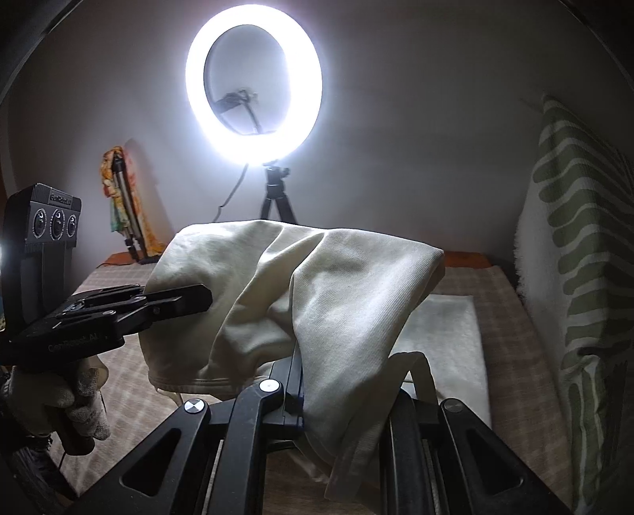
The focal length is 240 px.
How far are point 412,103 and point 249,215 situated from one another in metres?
0.411

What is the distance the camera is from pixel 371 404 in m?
0.074

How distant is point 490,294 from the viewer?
379 millimetres

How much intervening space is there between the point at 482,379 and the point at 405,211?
35.3 centimetres

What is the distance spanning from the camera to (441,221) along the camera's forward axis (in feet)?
1.511

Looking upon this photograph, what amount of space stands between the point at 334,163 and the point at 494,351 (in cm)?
42.6

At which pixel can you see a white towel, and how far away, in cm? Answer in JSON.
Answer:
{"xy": [447, 337], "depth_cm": 24.9}

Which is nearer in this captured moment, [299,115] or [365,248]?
[365,248]

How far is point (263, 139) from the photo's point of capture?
1.033 ft

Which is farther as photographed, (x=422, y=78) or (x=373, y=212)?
(x=373, y=212)

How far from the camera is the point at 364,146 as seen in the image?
39.8 centimetres

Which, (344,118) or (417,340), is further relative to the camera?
(344,118)

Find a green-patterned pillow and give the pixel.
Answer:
(581, 257)

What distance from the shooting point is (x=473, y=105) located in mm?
296

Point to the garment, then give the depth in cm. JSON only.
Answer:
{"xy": [317, 285], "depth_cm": 11.7}

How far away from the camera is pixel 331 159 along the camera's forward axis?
42.3cm

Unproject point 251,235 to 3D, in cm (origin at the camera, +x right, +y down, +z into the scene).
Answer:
(-4.9, -2.8, 17.5)

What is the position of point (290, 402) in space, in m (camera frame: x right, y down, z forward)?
(-0.010, 0.045, 0.077)

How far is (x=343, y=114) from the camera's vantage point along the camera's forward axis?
1.191ft

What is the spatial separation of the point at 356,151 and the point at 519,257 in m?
0.395
